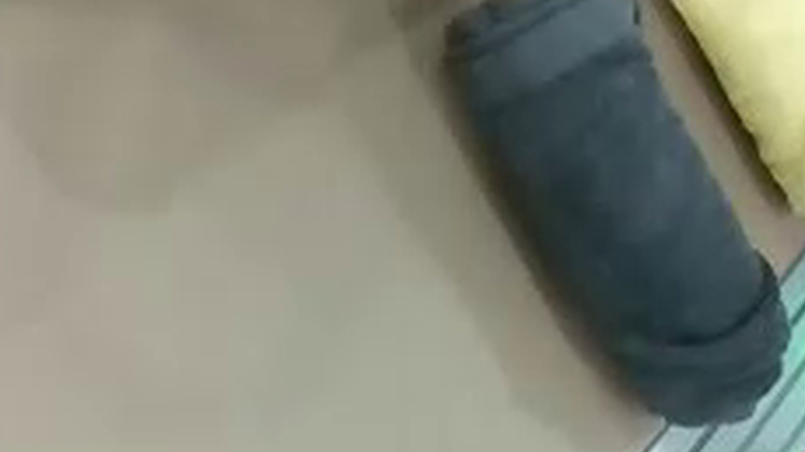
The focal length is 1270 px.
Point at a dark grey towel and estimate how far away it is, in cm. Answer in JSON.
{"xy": [607, 180], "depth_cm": 49.0}
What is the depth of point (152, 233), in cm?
44.4
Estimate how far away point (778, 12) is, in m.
0.577
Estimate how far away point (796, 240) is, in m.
0.653
